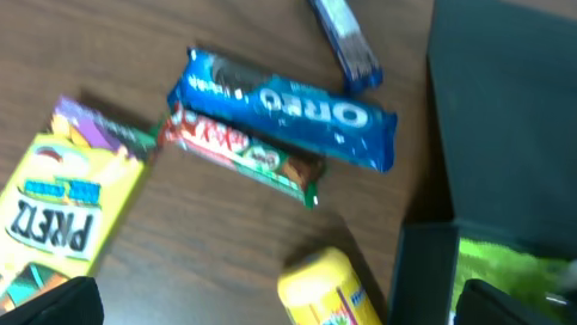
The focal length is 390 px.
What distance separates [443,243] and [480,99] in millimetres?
140

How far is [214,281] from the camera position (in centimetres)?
30.2

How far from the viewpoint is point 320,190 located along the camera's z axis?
0.328 m

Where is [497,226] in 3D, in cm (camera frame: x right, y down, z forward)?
(13.6, 4.2, 25.6)

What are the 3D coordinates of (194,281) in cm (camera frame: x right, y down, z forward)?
(-7.4, 9.3, 30.0)

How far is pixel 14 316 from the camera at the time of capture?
0.226 feet

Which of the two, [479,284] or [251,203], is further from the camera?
[251,203]

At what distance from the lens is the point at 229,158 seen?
0.300 m

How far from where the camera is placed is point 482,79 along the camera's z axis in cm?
35.6

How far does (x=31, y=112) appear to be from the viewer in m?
0.302

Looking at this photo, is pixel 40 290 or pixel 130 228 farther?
pixel 130 228

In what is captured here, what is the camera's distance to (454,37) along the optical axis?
1.220ft

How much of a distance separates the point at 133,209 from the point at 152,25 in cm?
15.8

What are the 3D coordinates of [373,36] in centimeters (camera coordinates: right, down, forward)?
(7.8, -11.6, 36.0)

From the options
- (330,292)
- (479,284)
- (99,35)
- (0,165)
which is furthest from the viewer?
(99,35)

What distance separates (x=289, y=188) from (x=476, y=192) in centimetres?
13.3

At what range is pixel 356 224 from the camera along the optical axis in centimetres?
32.7

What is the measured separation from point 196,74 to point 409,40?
0.665 ft

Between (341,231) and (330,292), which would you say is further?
(341,231)

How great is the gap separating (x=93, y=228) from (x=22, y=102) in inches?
4.93

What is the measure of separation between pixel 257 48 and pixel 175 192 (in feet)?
0.471

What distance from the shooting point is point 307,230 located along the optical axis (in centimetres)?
32.0

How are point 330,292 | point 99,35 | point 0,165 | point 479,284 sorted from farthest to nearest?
point 99,35 > point 0,165 > point 330,292 > point 479,284
